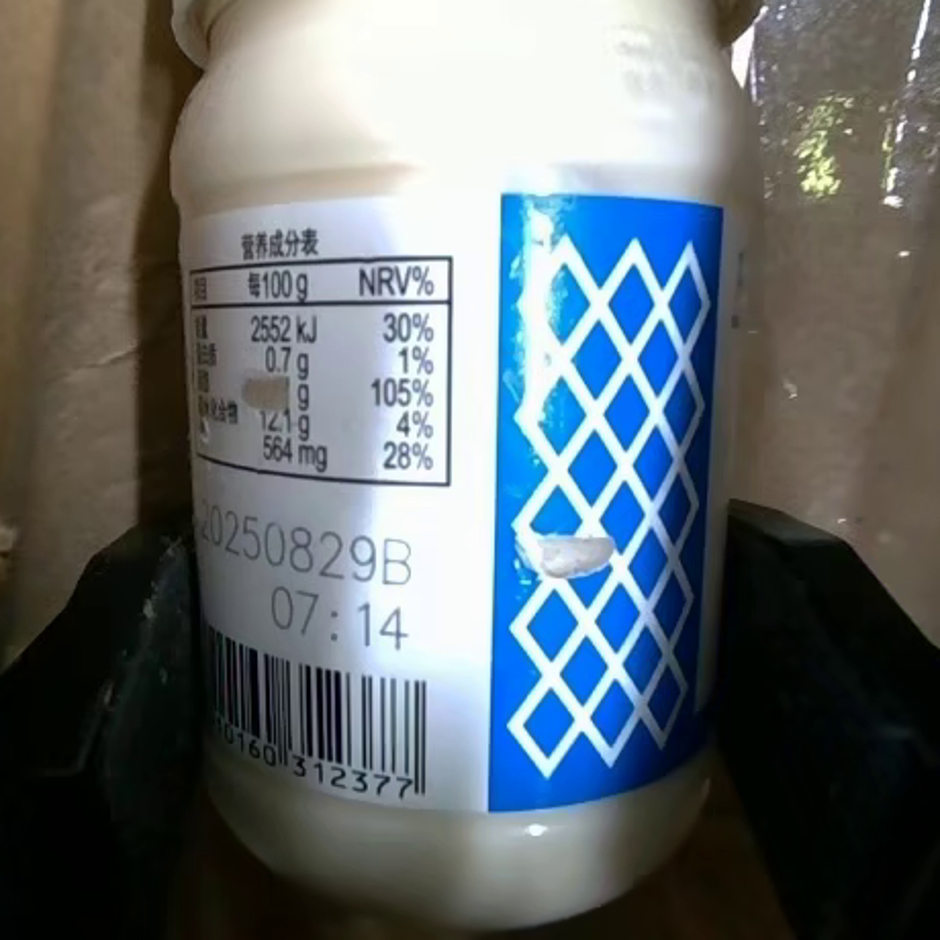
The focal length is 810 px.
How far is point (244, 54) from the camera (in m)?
0.067
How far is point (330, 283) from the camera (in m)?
0.064
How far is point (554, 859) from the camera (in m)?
0.068
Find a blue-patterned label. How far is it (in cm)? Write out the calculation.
Pixel: (609, 280)
Opposite edges: (596, 798), (612, 198)
Apparent span = √((612 − 596)² + (798 − 198)²) = 600 px
Actual span ≈ 5.0 cm
Depth = focal length × actual span ÷ apparent span = 810 × 5.0 ÷ 600 = 6.8 cm
